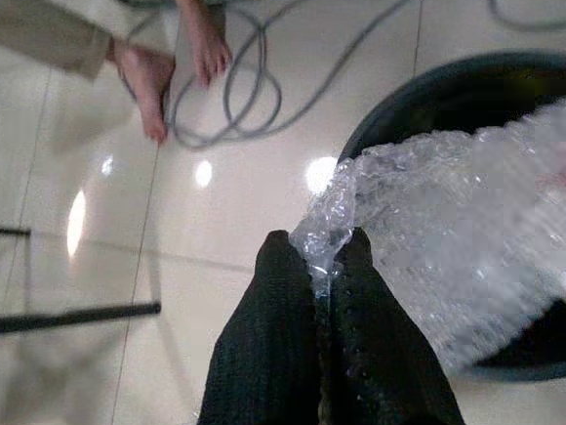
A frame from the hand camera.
If I'm looking through this camera, how far away is the surface at (x=324, y=112)? Use cm. 66.7 centimetres
Judge whether the surface at (x=144, y=205) lies more than 63 centimetres away from the camera. Write 1 for yes and 0 for no. 1
What depth does the camera see the surface at (x=359, y=318) at? Use cm. 6.2 centimetres
Is the surface at (x=397, y=187) more remote from the camera than the surface at (x=163, y=376)? Write 1 for yes and 0 for no. 0
How far is the surface at (x=308, y=11) from where the picture was taken? Use cm. 71.8 centimetres
Tell me the distance from the camera to the surface at (x=185, y=192). Use cm. 81.3 centimetres
